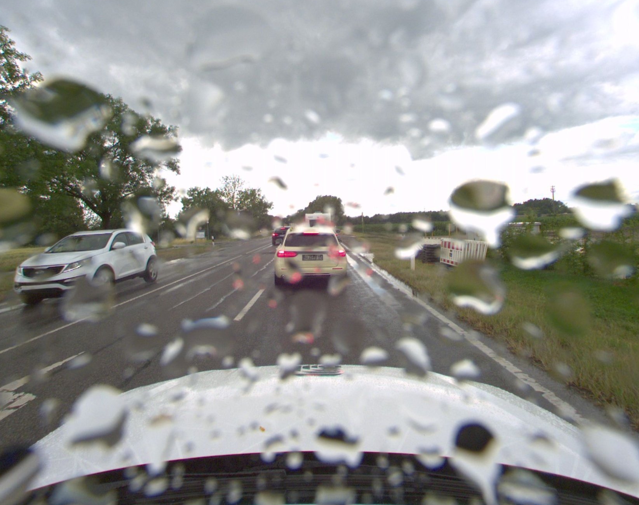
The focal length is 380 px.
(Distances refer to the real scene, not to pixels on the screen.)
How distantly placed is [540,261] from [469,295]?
688 cm

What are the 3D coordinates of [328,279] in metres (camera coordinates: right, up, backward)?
(0.17, -0.59, -8.70)

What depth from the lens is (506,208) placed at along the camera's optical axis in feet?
48.5

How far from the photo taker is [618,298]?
27.9ft

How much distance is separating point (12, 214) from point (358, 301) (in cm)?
8293

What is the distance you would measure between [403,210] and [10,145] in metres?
20.5

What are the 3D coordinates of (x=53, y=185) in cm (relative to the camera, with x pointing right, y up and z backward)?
(-1751, 433, -2379)

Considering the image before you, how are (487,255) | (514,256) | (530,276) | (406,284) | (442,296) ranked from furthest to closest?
(487,255) > (514,256) > (530,276) > (406,284) > (442,296)

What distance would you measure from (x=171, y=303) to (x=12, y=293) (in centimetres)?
637

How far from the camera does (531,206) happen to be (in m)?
13.3

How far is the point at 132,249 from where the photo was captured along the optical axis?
10024 millimetres

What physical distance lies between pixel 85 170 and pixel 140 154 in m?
5.36

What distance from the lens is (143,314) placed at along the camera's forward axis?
6.61 metres

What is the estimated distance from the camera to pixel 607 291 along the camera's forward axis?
29.8ft

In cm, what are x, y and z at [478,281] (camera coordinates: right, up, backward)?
(432, -74, -1058)

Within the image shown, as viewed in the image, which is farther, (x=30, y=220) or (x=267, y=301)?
(x=30, y=220)

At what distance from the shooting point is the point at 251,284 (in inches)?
393

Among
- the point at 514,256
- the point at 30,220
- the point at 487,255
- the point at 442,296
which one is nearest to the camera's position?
the point at 442,296

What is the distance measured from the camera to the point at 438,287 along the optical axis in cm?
811

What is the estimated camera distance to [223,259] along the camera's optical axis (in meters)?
18.5

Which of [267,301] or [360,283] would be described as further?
[360,283]

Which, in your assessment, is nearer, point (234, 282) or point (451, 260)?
point (234, 282)

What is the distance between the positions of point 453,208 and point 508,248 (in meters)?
13.7
